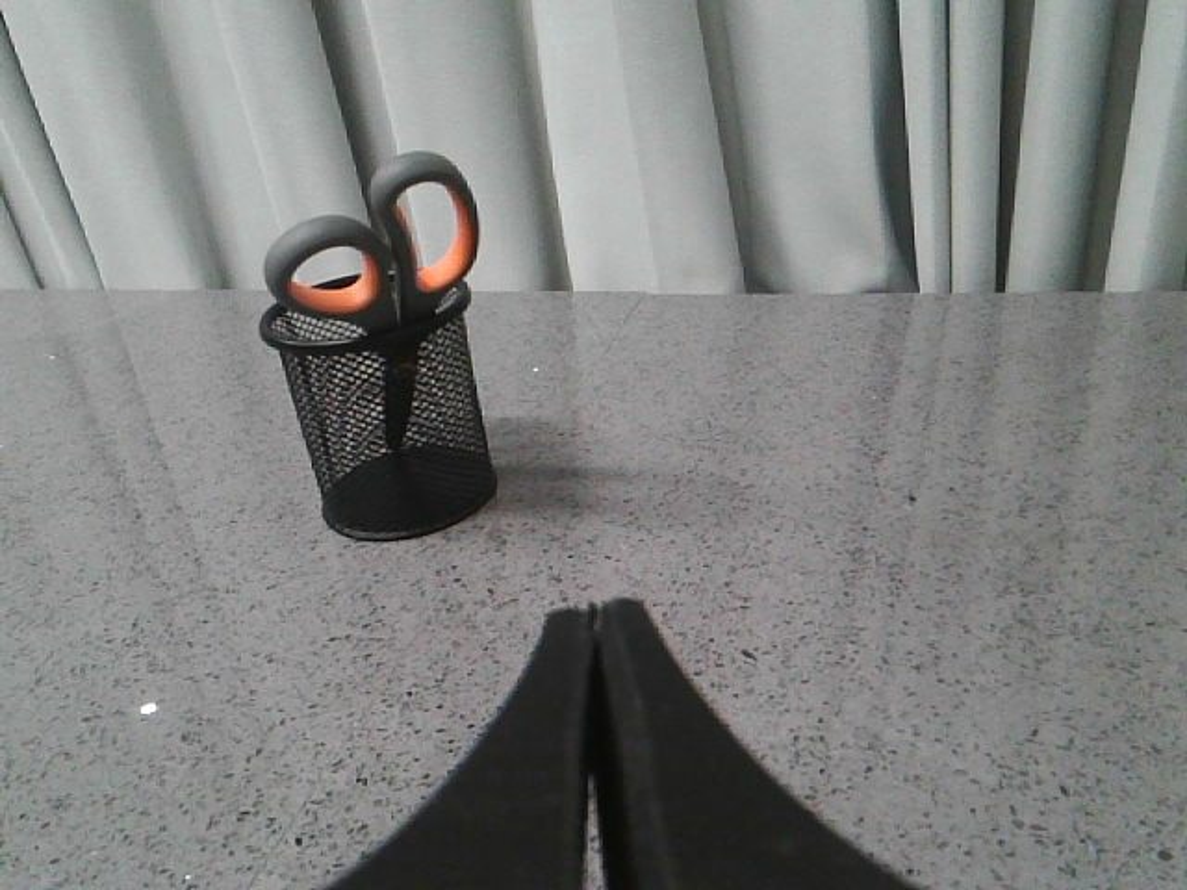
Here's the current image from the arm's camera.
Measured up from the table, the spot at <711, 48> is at 157 millimetres.
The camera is 220 millimetres above the table.
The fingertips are 138 millimetres off the table.
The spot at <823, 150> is 86 millimetres above the table.
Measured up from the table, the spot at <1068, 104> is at 113 millimetres.
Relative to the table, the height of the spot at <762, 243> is 21 millimetres.
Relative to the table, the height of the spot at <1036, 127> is 100 millimetres.
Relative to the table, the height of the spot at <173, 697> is 0 millimetres.
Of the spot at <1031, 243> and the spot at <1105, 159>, the spot at <1031, 243> is lower.
